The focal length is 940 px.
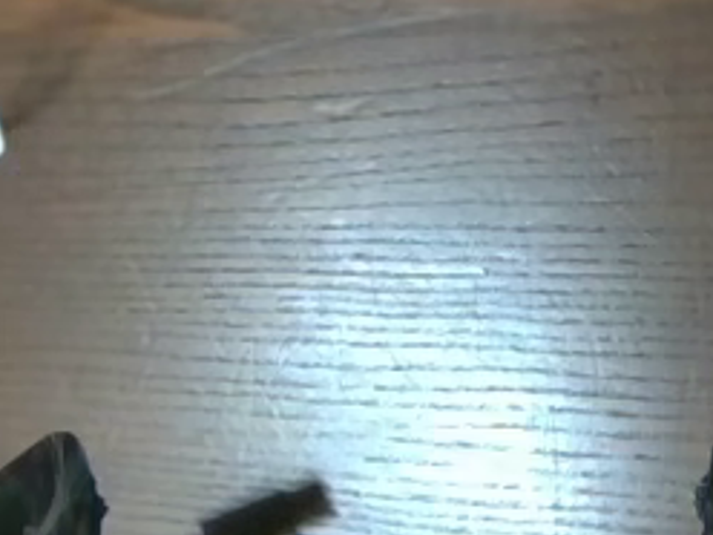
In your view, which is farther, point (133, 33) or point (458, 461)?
point (458, 461)

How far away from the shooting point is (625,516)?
0.758 feet

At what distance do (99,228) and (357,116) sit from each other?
0.07 meters

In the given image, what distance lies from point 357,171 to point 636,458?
9.5 cm

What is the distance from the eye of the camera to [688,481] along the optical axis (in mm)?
223

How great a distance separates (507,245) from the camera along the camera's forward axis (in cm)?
21.1

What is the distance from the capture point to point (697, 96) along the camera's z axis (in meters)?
0.19

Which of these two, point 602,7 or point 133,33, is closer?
point 602,7

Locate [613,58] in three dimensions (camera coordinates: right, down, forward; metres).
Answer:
(0.053, -0.043, 0.188)

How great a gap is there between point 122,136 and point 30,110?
0.98 inches

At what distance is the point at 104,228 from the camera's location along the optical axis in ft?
0.78

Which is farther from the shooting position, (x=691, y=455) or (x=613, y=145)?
(x=691, y=455)

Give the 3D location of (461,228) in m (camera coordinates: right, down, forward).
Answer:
(0.024, -0.009, 0.212)

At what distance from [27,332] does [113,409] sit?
31 millimetres

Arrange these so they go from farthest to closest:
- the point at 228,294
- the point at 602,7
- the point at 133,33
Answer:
the point at 228,294, the point at 133,33, the point at 602,7

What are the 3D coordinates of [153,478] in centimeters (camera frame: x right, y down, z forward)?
(-5.6, 5.8, 26.4)

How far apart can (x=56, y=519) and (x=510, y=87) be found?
138 millimetres

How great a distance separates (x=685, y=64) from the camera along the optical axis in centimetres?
18.5

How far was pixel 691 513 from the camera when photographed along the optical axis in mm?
226

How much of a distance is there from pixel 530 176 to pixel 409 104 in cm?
3.1

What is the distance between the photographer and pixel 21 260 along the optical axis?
0.810 feet

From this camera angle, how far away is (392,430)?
9.38 inches

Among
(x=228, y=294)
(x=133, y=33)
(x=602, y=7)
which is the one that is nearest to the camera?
(x=602, y=7)
